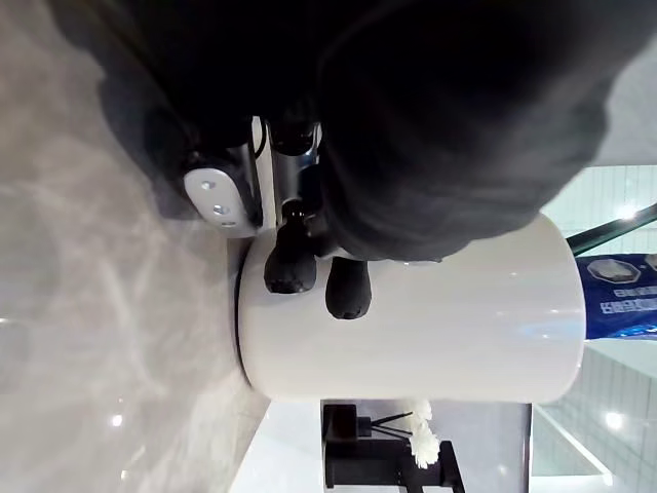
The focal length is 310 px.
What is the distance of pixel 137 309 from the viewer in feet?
0.29

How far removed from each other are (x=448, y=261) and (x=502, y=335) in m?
0.03

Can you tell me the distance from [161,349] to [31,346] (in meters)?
0.04

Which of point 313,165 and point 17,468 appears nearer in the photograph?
point 17,468

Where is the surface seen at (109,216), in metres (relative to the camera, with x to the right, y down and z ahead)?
(-0.056, -0.010, 0.076)

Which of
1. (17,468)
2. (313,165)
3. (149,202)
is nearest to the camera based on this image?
(17,468)

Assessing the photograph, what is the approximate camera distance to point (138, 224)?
83 millimetres

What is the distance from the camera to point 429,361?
12.4 cm

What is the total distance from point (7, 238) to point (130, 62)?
0.148 feet

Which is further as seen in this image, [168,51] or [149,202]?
[149,202]

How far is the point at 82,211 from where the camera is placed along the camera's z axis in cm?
6.9

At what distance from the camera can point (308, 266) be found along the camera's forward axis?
104 mm

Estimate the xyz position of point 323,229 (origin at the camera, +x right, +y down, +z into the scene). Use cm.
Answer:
(-0.5, -0.9, 10.3)

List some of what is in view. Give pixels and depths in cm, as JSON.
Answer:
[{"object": "cup", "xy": [432, 318], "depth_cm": 11.9}]

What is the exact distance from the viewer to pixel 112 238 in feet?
0.25

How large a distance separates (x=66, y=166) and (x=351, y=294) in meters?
0.08

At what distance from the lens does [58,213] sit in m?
0.06

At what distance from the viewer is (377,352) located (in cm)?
12.6
